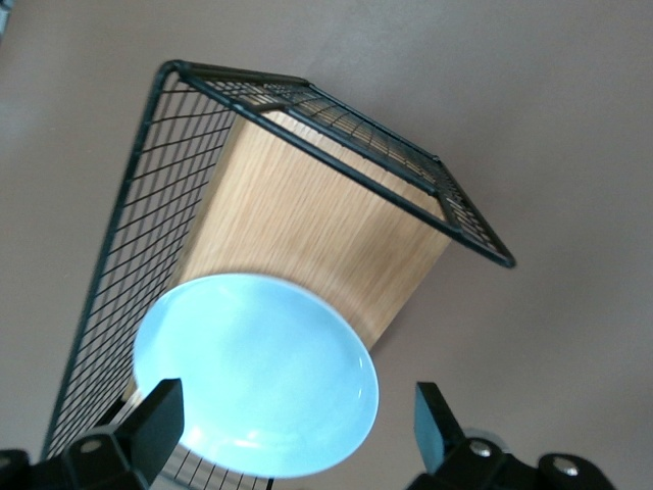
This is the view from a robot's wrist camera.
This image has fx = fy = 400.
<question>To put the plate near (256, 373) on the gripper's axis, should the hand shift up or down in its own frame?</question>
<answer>It's down in the gripper's frame.</answer>
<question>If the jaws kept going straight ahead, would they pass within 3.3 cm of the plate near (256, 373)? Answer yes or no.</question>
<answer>no</answer>
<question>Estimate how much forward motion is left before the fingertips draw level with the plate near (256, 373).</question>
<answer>Estimated 0.135 m.</answer>
